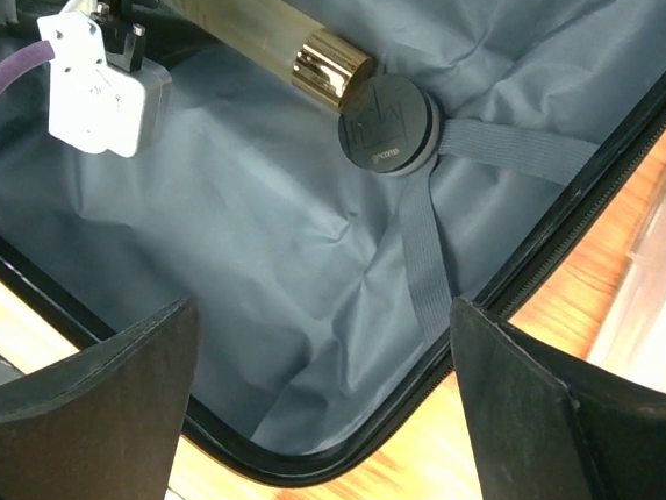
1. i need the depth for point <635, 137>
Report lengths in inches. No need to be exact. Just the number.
9
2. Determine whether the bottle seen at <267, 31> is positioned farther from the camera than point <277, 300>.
no
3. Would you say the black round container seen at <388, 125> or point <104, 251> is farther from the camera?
point <104, 251>
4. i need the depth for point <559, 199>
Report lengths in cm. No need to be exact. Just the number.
24
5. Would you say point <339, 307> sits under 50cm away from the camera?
yes
